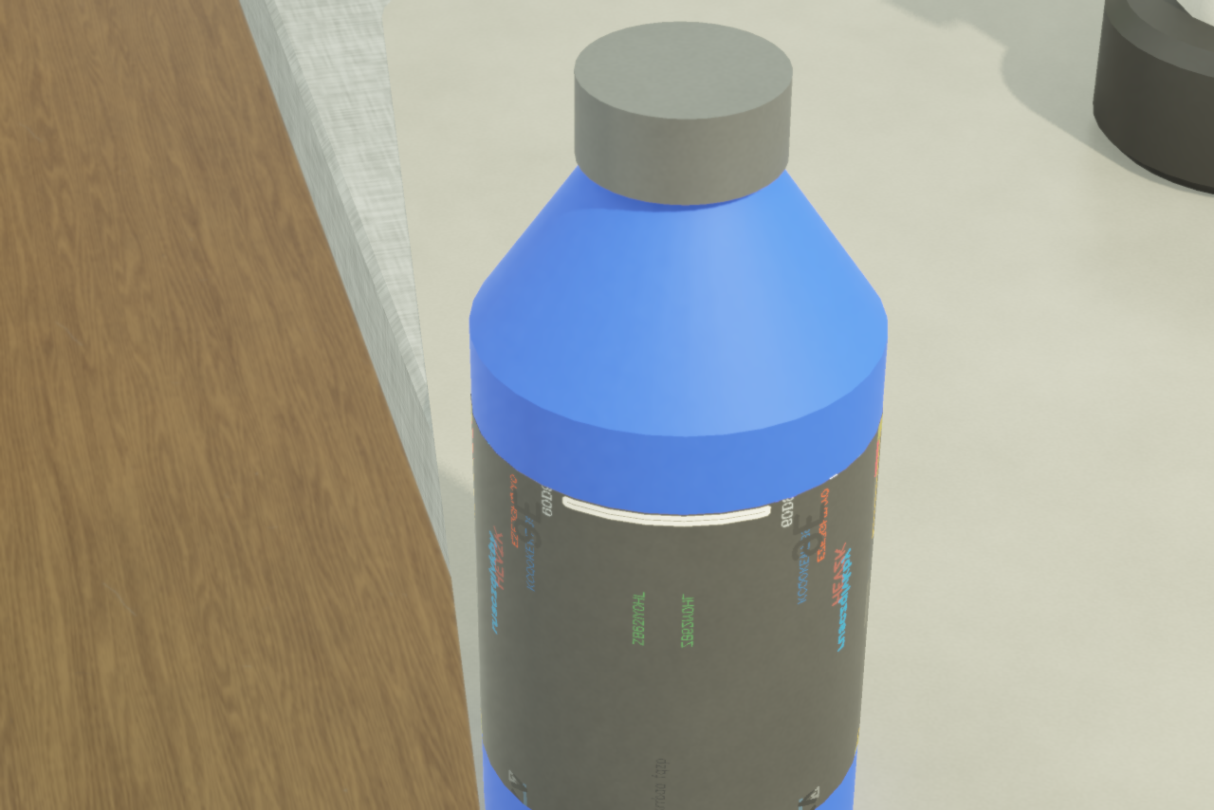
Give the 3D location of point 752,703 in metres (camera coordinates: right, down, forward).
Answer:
(0.021, 0.044, 0.380)

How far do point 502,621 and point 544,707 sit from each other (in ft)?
0.047

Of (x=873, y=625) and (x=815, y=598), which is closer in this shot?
(x=815, y=598)

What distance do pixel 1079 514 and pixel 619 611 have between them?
151 mm

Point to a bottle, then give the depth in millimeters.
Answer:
[675,453], 353 millimeters

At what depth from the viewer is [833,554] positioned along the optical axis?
0.375 metres

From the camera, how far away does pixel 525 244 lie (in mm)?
370

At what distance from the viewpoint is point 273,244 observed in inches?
95.27

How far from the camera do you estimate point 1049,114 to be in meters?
0.630

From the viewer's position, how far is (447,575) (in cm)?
199.8

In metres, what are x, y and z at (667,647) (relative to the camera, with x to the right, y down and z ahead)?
(0.009, 0.035, 0.372)

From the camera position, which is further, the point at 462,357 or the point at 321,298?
the point at 321,298

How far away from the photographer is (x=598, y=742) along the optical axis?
1.263 feet

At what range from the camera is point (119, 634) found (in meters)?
1.937

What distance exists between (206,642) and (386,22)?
130.9cm

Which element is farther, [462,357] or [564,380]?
[462,357]

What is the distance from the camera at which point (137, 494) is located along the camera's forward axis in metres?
2.086

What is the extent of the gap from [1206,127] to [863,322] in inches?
9.60
